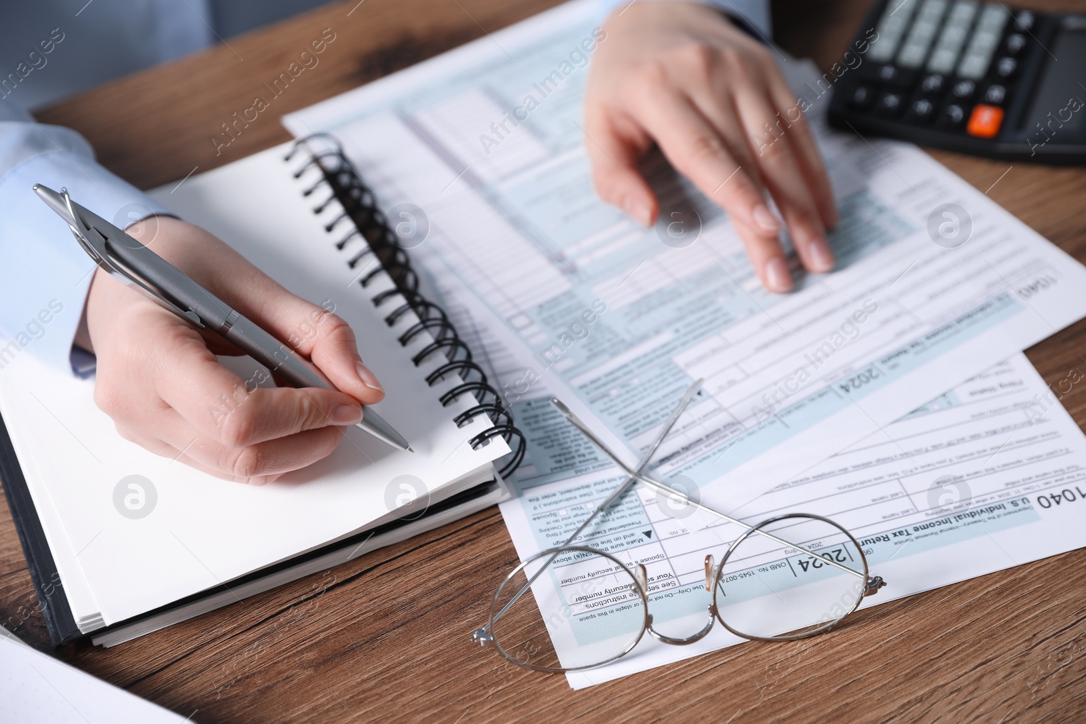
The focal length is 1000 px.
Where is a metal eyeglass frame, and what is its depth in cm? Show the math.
Position in the image: (641, 572)
Opposite edges: (504, 579), (863, 549)
Size in the image = √((863 − 504)² + (579 − 549)²) = 360 px
Actual size ≈ 11.2 cm
Distance = focal length × actual size ÷ size in the image = 1000 × 11.2 ÷ 360 = 31.1 cm
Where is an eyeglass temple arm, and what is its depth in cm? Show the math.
Position in the image: (679, 493)
Opposite edges: (551, 402), (861, 577)
Size in the image = √((861 − 551)² + (577 − 402)²) = 356 px
Actual size ≈ 12.1 cm
Distance = focal length × actual size ÷ size in the image = 1000 × 12.1 ÷ 356 = 34.0 cm
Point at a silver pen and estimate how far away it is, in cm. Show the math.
Position in the image: (193, 300)
Opposite edges: (34, 190), (412, 450)
Size in the image = √((412 − 34)² + (450 − 190)²) = 459 px
Actual size ≈ 14.1 cm
Distance = focal length × actual size ÷ size in the image = 1000 × 14.1 ÷ 459 = 30.7 cm
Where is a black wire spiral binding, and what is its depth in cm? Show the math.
Position in the image: (408, 290)
Opposite edges: (304, 137), (516, 466)
Size in the image = √((516 − 304)² + (466 − 137)²) = 391 px
Actual size ≈ 15.1 cm
Distance = focal length × actual size ÷ size in the image = 1000 × 15.1 ÷ 391 = 38.6 cm
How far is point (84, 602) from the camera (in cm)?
30.0
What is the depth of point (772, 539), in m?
0.320
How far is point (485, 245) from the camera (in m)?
0.412
